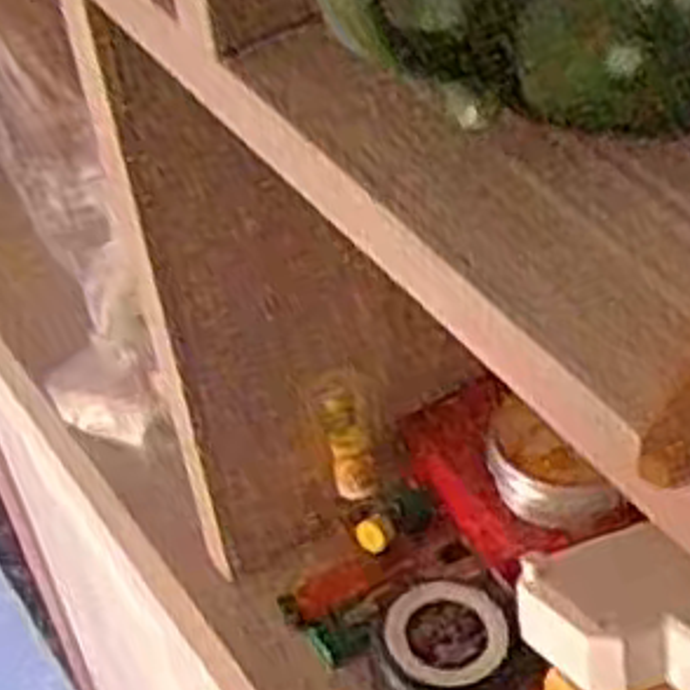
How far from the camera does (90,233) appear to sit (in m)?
0.76

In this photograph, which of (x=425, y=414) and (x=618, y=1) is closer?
(x=618, y=1)

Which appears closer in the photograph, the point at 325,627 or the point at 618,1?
the point at 618,1

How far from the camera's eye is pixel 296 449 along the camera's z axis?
649 millimetres

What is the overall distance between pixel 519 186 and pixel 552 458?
0.905 ft

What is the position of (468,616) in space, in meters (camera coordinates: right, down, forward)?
(0.052, 0.114, 0.604)

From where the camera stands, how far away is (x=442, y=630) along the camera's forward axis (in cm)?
60.3

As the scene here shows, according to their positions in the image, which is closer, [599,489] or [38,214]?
[599,489]

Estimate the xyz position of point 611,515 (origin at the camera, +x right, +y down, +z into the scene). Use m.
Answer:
(0.113, 0.072, 0.609)

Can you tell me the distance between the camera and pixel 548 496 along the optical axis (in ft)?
2.02

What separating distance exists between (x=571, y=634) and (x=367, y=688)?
9.4 cm

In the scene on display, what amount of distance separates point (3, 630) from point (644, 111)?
172.4 centimetres

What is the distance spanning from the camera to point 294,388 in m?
0.63

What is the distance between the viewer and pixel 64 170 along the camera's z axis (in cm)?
72.8

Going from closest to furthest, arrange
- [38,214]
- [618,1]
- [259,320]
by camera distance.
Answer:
1. [618,1]
2. [259,320]
3. [38,214]

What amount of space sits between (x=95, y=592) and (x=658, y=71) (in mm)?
914

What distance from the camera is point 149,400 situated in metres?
0.73

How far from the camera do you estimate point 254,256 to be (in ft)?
1.91

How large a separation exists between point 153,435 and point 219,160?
0.24m

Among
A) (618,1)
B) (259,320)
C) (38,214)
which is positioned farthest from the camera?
(38,214)

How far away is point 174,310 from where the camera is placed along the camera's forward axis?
2.004ft

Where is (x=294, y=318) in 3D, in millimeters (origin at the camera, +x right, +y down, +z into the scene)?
(-21, -11, 603)

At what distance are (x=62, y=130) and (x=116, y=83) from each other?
9.96 inches
